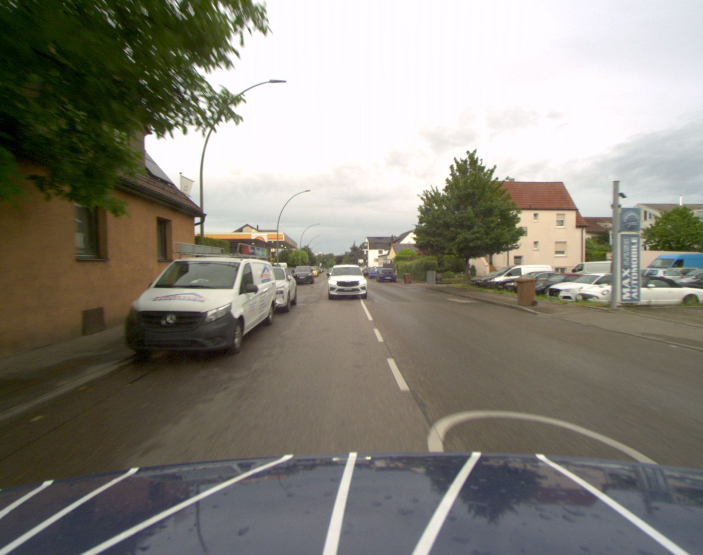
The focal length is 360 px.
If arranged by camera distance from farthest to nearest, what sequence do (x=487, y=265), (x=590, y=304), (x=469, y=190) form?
1. (x=487, y=265)
2. (x=469, y=190)
3. (x=590, y=304)

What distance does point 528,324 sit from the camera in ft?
36.0

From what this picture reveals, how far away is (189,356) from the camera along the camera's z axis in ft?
20.0

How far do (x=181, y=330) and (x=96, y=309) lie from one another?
4.27 meters

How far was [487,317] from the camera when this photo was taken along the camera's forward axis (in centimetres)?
1244

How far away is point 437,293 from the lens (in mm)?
22249

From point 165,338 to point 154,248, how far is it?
676 centimetres

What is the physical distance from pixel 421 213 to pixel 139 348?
2301 cm

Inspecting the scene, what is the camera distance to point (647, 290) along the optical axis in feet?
45.0

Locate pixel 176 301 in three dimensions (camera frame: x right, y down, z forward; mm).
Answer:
(-3097, 425, 6478)

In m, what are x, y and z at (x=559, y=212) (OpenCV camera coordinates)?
(20.86, -6.54, 36.21)

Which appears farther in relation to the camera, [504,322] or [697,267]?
[697,267]

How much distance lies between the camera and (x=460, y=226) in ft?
88.7

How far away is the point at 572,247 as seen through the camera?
36.4 metres

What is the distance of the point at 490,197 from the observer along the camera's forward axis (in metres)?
23.1

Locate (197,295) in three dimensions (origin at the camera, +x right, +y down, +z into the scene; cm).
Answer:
(-285, 33, 680)

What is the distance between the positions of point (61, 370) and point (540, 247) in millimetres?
38554

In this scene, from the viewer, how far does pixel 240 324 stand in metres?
7.10

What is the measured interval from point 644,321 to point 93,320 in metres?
14.9

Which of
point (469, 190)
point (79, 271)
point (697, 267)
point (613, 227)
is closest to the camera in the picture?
point (79, 271)

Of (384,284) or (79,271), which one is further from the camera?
(384,284)

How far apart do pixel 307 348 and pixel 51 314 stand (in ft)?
16.8

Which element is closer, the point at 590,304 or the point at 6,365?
the point at 6,365
